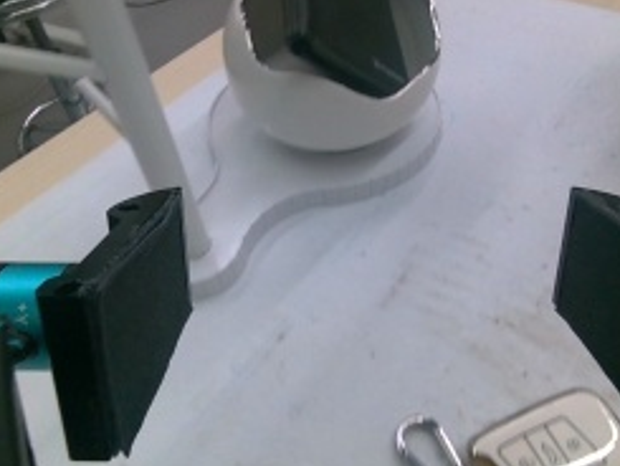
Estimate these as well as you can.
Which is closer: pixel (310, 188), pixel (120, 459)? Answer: pixel (120, 459)
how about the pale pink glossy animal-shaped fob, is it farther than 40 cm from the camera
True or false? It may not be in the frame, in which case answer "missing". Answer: missing
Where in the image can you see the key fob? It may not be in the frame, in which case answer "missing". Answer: (550, 454)
